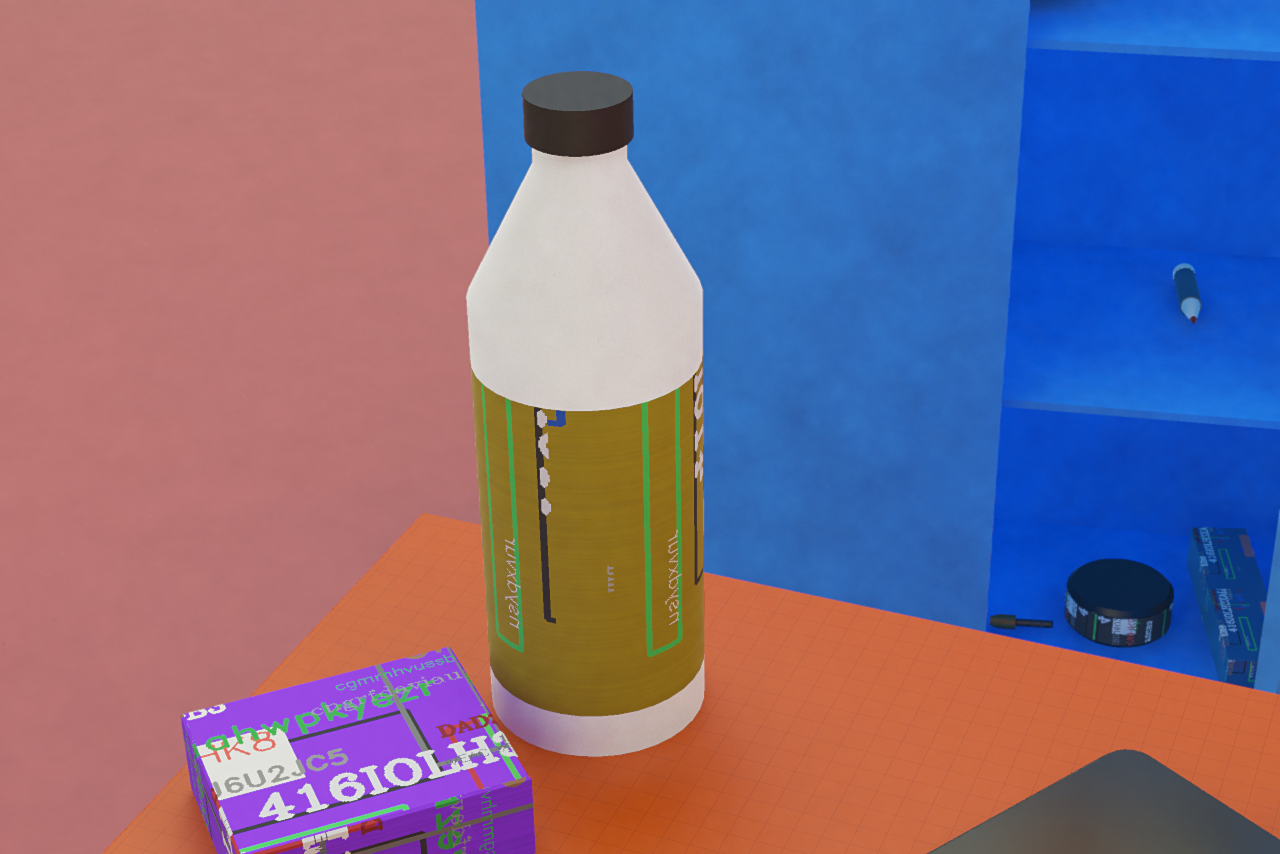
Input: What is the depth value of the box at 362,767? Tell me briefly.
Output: 24.6 in.
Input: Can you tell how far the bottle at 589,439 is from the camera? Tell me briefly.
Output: Maybe 24.3 in.
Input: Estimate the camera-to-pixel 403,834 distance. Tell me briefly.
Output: Approximately 24.0 in.
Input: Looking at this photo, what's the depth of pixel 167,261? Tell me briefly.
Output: Approximately 96.6 in.
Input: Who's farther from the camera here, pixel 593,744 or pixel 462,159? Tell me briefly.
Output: Pixel 462,159 lies farther out.
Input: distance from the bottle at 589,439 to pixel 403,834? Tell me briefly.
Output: roughly 4.7 in
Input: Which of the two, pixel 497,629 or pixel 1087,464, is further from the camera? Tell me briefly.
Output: Looks like pixel 1087,464.
